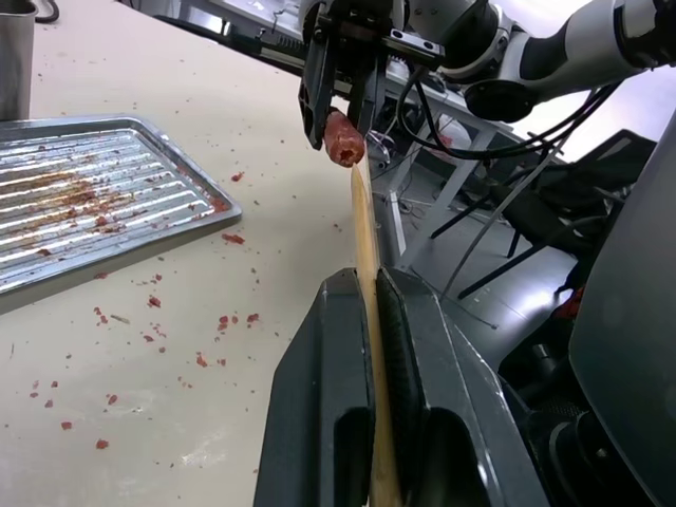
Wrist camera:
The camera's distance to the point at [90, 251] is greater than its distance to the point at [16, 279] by three centimetres.
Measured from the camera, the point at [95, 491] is fifteen centimetres away.
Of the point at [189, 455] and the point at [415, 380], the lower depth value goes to the point at [415, 380].
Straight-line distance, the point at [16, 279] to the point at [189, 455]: twelve centimetres.
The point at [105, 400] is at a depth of seventeen centimetres.
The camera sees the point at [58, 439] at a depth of fifteen centimetres.
